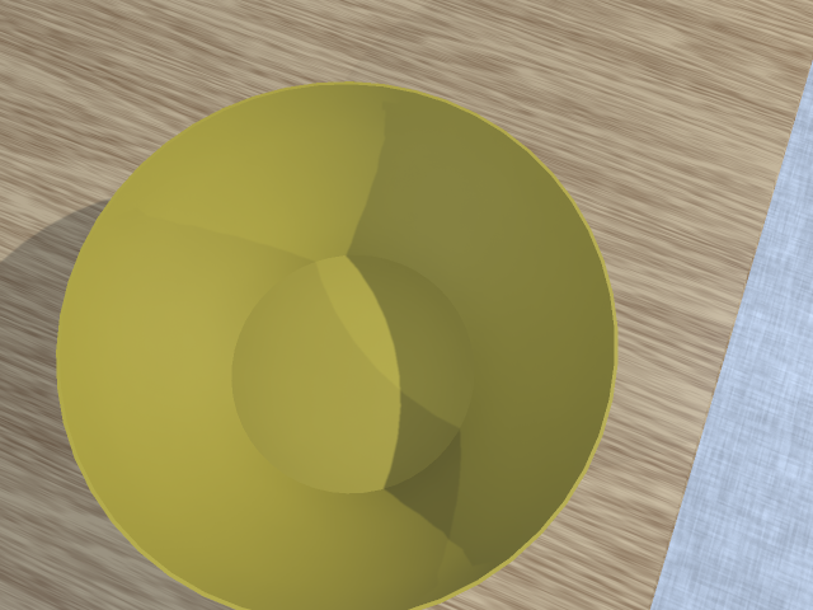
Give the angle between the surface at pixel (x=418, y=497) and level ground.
55 degrees
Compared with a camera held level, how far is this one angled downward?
72 degrees
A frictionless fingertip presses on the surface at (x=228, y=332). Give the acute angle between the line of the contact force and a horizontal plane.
36 degrees
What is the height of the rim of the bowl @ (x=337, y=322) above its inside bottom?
4 inches
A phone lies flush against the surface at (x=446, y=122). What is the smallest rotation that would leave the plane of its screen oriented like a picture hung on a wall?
20 degrees
